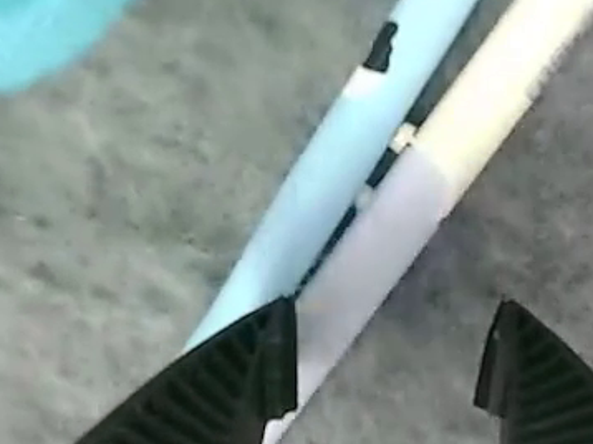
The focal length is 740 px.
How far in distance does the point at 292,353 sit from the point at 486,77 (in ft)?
0.173

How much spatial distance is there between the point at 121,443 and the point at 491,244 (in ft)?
0.226

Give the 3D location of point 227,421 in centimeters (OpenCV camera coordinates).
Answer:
(-0.9, 2.7, 10.1)

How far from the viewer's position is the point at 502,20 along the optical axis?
11.3 cm

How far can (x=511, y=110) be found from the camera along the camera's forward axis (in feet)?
0.375

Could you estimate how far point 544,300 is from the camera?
13.0 cm

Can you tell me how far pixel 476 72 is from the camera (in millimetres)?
114

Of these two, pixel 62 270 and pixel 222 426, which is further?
pixel 62 270

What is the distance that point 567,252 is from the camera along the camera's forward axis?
0.128 meters

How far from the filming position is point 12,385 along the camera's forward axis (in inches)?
5.61

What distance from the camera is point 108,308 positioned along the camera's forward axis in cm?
13.7

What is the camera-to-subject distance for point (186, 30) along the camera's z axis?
124 millimetres

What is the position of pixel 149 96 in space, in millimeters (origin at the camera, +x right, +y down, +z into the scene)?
(-24, -21, 128)

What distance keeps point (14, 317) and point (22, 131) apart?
0.110ft

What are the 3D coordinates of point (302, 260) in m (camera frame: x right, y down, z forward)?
(0.001, 0.006, 0.125)

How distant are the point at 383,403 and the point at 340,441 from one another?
0.011 meters

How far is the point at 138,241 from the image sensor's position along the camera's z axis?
0.134 metres

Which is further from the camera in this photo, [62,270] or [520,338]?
[62,270]

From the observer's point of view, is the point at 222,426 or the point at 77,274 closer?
the point at 222,426

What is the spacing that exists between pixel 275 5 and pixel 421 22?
25 mm

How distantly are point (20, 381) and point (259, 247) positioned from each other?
5.3cm
